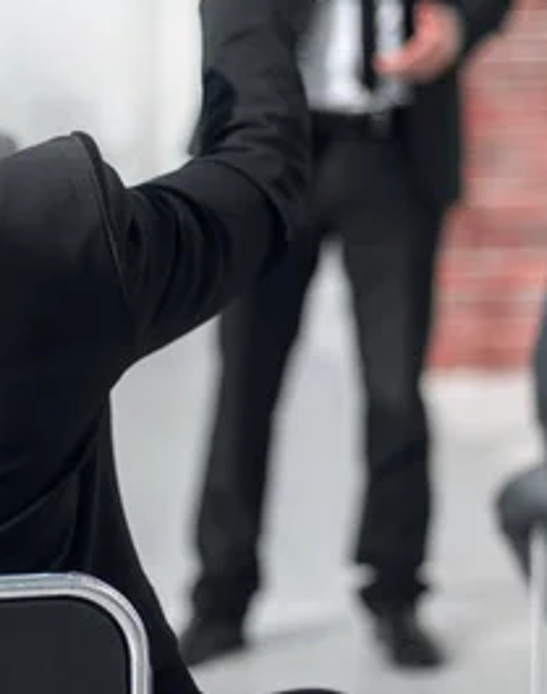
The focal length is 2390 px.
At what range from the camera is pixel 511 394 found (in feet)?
19.2

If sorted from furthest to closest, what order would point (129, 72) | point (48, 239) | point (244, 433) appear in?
point (129, 72) → point (244, 433) → point (48, 239)

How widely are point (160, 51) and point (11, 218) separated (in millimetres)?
4192

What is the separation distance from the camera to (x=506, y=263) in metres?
6.02

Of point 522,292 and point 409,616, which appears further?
point 522,292

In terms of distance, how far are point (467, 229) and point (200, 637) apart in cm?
256

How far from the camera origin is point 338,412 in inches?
223

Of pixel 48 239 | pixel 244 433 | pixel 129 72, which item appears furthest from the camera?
pixel 129 72

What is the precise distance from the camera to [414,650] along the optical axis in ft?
11.8

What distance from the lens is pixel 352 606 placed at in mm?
3937

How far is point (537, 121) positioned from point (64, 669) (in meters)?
4.60

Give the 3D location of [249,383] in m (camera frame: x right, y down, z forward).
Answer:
(-0.04, 0.06, 3.62)

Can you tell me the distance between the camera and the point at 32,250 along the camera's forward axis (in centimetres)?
148

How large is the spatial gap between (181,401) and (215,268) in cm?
385

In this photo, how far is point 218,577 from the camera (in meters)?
3.60

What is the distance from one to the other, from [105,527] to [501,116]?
441 centimetres

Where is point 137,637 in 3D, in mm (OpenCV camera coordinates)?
(-84, 180, 1490)

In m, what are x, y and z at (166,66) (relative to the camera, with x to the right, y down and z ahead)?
(-0.25, -0.66, 5.62)

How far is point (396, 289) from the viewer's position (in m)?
3.63

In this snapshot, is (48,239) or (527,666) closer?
(48,239)

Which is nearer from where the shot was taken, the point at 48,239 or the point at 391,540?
the point at 48,239

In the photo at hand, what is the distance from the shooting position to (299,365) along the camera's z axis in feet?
19.3

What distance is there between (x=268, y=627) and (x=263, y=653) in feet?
0.48
